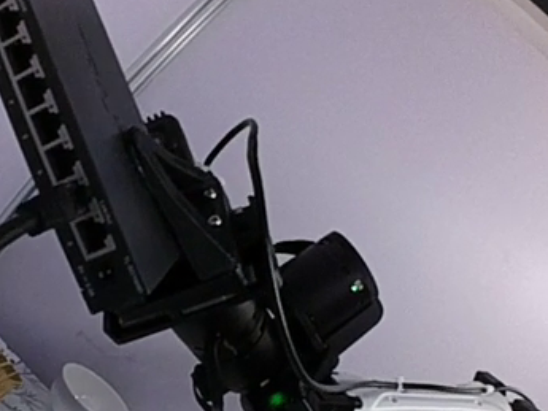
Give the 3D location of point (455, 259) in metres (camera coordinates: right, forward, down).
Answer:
(0.274, 0.786, 0.076)

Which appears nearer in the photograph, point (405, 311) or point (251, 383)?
point (251, 383)

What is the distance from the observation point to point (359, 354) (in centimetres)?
76.6

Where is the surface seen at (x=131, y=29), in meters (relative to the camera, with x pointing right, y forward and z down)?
(-0.202, 0.746, -0.261)

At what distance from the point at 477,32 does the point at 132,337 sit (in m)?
0.79

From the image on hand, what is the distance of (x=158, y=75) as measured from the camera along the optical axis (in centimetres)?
84.7

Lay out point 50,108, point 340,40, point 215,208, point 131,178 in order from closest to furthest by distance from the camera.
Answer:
point 50,108 < point 131,178 < point 215,208 < point 340,40

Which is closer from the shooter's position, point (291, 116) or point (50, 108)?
point (50, 108)

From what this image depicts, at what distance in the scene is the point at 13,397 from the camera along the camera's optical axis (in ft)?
1.99

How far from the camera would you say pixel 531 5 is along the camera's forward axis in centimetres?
221.5

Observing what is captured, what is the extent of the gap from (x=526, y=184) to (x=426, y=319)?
26.9cm

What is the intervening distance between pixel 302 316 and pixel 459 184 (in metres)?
0.54

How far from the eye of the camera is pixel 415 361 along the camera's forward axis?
76.3cm

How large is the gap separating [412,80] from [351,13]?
147 millimetres

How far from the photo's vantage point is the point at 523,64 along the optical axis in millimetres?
831

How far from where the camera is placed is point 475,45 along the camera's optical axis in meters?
0.84

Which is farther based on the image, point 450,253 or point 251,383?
point 450,253

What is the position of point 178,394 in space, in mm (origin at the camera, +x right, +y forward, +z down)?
(-140, 765, 282)

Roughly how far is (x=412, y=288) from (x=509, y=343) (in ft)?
0.59

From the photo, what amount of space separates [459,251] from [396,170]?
15.5 cm

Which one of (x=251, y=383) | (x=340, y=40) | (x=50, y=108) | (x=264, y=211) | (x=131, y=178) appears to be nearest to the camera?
(x=50, y=108)

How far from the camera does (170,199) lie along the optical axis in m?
0.24

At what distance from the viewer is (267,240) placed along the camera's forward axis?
0.29 metres
